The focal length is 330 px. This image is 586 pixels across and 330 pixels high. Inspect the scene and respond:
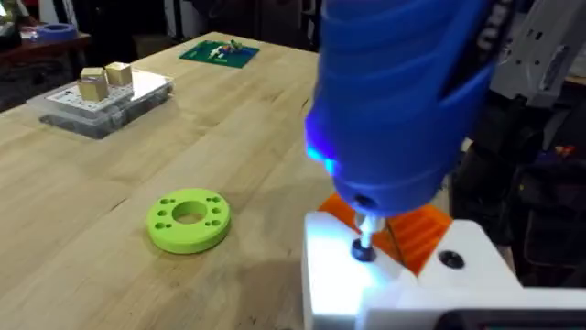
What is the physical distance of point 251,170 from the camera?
47.5 centimetres

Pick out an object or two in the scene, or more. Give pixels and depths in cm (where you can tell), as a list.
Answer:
- screw [361, 250]
- flat green ring disc [189, 220]
- green mat [238, 60]: 84.1 cm

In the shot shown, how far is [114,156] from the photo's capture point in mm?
473

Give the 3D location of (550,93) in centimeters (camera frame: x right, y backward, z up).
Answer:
(27.6, -35.3, 7.9)

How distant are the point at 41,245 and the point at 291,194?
0.278 meters

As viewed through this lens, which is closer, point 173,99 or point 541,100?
point 541,100

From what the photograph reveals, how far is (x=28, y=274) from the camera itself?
31.1cm

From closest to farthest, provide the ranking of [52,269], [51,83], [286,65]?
[52,269] → [286,65] → [51,83]

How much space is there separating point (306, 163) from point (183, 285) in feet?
0.837

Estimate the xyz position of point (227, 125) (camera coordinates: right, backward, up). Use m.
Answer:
(-0.109, -0.578, 0.075)

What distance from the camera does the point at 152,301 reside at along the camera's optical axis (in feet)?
0.987

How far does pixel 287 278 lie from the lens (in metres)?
0.335

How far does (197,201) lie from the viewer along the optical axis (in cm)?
38.5

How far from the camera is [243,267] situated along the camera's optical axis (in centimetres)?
34.0

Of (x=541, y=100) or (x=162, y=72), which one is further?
(x=162, y=72)

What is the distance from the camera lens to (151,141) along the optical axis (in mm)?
512

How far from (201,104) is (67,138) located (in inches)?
8.92

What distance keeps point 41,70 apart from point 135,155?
8.052 feet
